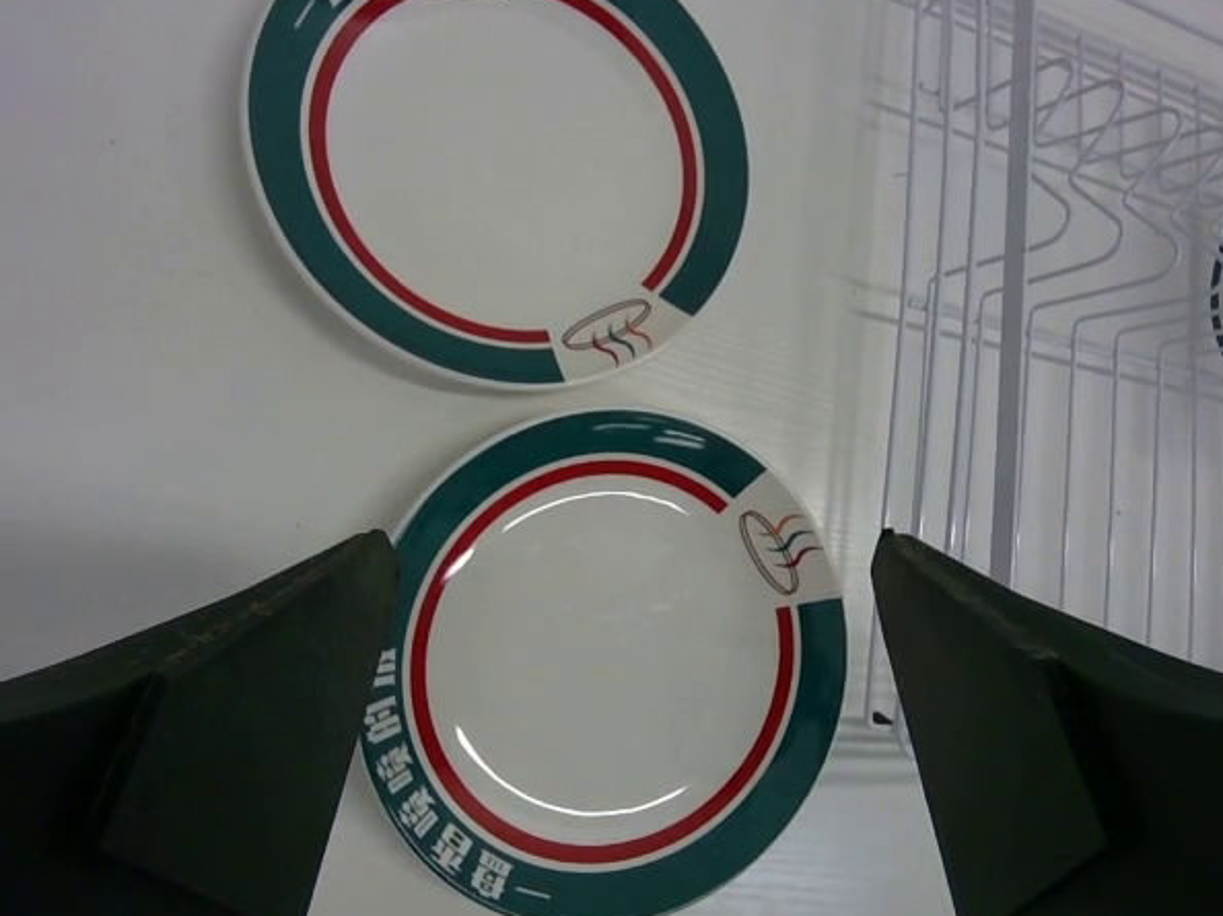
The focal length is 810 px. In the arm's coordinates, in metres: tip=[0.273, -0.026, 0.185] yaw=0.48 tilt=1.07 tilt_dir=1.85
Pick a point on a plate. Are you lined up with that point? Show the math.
Plate: at (497, 147)
Where the gripper would land if lowered straight down: (488, 568)
Error right in the picture ~ -0.003 m
Error up in the picture ~ 0.172 m
Picture right, in the arm's axes = (cos(yaw), sin(yaw)) = (cos(0.48), sin(0.48)) = (0.887, 0.462)
Picture up, in the arm's axes = (-sin(yaw), cos(yaw)) = (-0.462, 0.887)
Move = error right * picture right + error up * picture up = -0.003 * (0.887, 0.462) + 0.172 * (-0.462, 0.887) = (-0.082, 0.151) m
Target = tip + move = (0.273, -0.026) + (-0.082, 0.151) = (0.191, 0.125) m
Distance to move = sqrt((-0.082)**2 + 0.151**2) = 0.172 m
Lined up (within 0.02 m)? 0.172 >= 0.02, so no
